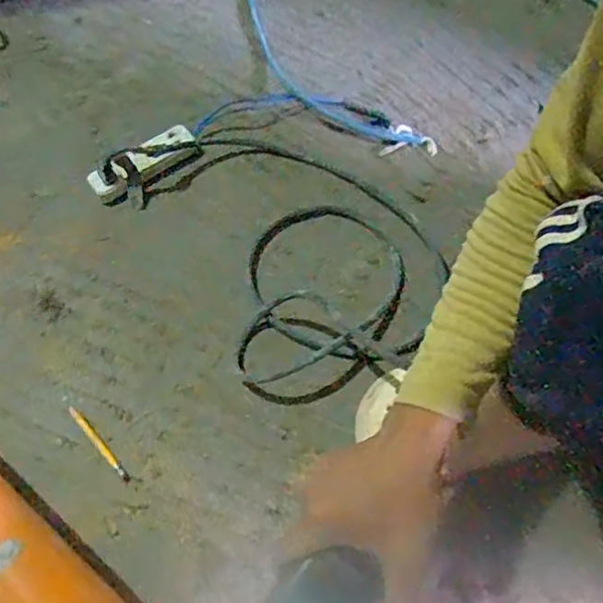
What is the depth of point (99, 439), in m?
0.579
